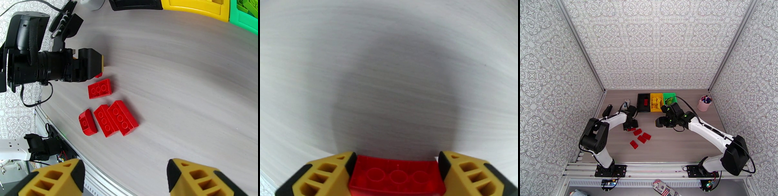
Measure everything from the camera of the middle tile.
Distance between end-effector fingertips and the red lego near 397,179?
Estimated at 0.8 inches.

